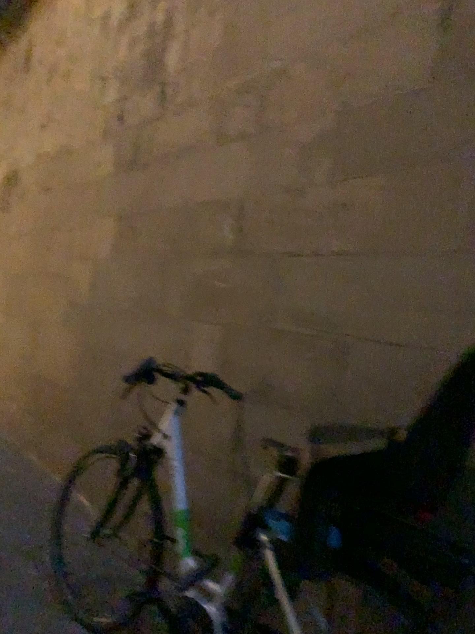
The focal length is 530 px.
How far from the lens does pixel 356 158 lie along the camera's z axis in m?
1.87

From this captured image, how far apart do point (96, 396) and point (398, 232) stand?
6.98ft

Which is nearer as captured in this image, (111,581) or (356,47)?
(356,47)

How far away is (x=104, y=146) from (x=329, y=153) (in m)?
1.98

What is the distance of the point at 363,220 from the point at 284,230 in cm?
38

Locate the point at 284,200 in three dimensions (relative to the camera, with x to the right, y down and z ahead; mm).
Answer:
(192, -439, 2121)

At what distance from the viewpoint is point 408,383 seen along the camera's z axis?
5.29 ft

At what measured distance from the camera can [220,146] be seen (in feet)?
8.18

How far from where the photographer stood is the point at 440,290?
61.7 inches

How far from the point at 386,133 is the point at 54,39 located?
3.70 meters

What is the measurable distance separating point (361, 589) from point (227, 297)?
4.03 ft

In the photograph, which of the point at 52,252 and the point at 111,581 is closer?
the point at 111,581

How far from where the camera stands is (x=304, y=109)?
2094 mm

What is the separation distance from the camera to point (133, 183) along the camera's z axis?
10.1 ft

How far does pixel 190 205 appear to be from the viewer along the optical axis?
2621 millimetres

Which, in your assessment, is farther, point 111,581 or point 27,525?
point 27,525

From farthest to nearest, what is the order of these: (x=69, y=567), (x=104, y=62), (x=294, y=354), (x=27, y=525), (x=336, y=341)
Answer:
(x=104, y=62) > (x=27, y=525) > (x=69, y=567) > (x=294, y=354) > (x=336, y=341)

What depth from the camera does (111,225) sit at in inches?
128

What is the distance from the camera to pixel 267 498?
1.62 meters

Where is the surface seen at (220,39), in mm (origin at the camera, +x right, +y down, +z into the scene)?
(-81, -1332, 2607)

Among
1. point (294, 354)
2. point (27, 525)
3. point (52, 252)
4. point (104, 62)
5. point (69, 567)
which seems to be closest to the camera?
point (294, 354)

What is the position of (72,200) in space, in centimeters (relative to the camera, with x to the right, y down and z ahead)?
(-117, -78, 376)

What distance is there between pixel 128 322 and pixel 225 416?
38.1 inches
